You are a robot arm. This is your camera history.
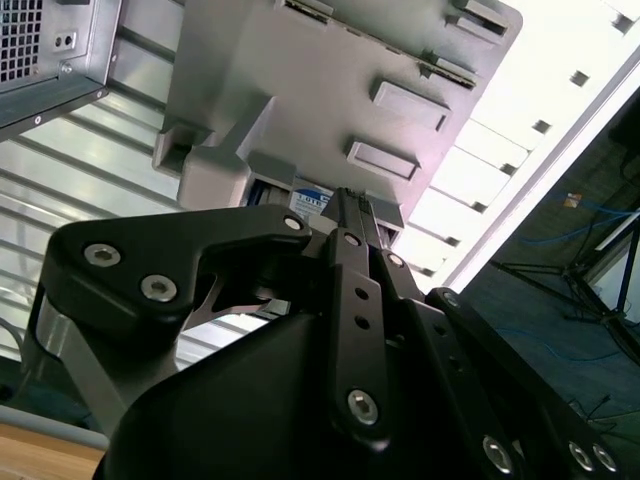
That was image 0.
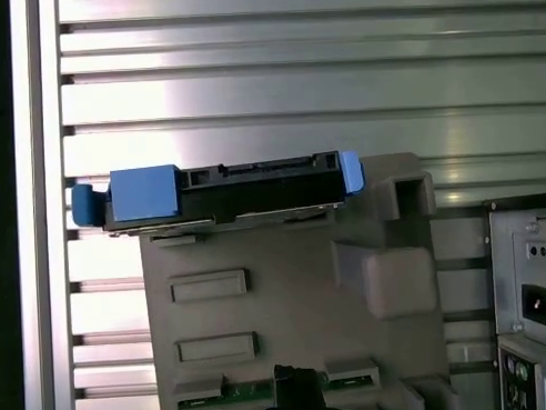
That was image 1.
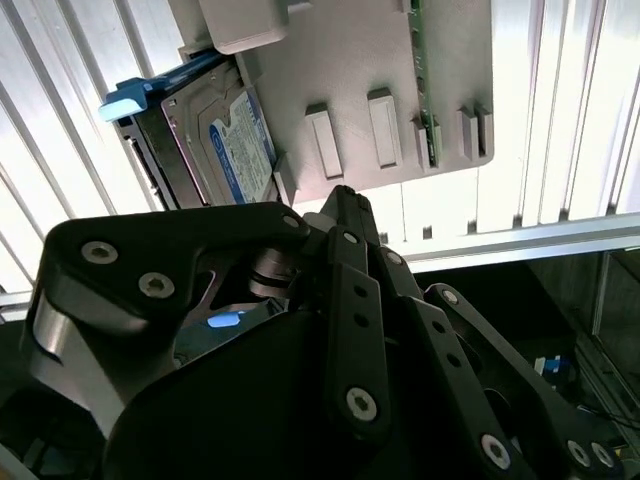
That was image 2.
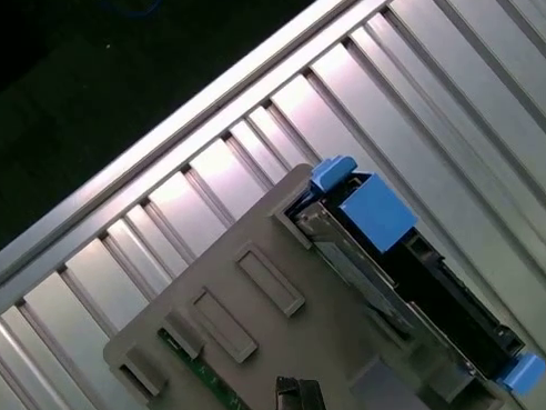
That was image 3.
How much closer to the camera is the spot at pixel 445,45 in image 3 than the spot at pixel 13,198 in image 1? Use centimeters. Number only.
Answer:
80.8
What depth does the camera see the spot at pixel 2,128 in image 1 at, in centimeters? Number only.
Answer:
115.6
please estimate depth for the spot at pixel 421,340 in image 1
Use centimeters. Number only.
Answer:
32.7
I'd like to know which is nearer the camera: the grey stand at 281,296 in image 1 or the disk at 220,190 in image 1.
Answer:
disk
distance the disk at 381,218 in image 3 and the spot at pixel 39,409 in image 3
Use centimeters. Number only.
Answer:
29.5
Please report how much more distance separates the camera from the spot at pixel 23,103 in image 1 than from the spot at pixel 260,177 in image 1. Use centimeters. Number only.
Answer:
15.2
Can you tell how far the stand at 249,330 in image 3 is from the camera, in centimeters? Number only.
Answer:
31.5
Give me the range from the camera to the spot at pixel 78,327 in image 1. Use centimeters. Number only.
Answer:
32.7
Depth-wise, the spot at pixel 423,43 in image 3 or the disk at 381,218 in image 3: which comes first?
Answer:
disk at 381,218 in image 3
